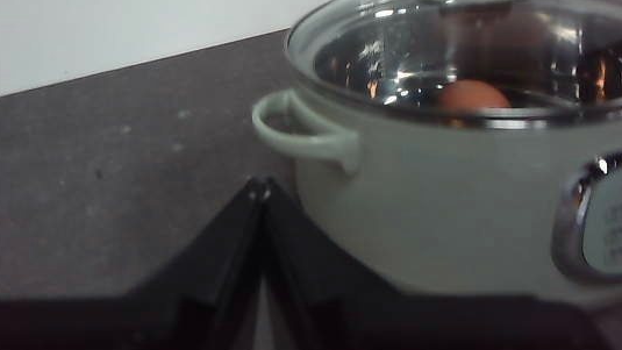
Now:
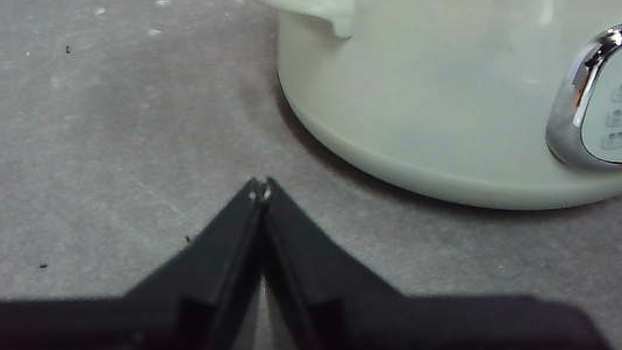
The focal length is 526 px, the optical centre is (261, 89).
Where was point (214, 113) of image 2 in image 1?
hidden
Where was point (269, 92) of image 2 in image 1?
hidden
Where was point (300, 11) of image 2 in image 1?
[311, 155]
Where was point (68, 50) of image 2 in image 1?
[99, 175]
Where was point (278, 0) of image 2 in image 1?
[290, 147]
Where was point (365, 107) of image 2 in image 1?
[381, 234]
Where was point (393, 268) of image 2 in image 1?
out of view
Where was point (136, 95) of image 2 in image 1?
[166, 219]
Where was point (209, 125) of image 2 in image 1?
hidden
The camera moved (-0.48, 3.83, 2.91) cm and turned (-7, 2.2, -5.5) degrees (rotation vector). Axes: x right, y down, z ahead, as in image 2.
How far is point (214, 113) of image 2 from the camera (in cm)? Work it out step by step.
In image 1: hidden, so can't triangulate
Depth ~ 37.6 cm
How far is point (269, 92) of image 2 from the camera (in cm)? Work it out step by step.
In image 1: hidden, so can't triangulate
Depth ~ 39.6 cm
